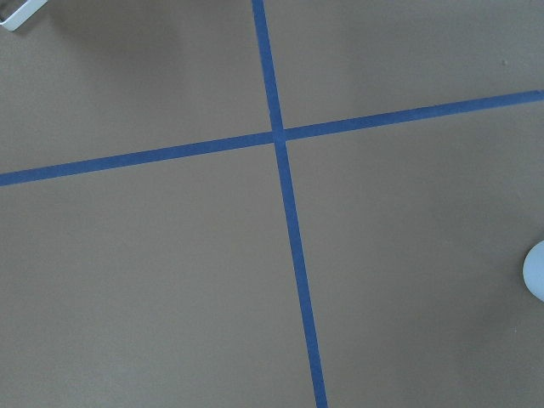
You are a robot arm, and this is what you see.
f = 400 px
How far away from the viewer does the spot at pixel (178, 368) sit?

35.1 cm from the camera.

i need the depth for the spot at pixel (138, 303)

Approximately 34.6 cm.

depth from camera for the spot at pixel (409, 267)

Close to 35.5 cm.

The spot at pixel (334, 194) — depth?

34.7 cm or so.

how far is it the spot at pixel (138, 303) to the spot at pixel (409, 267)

Roughly 24.2 cm.

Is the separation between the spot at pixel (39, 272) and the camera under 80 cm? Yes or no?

yes

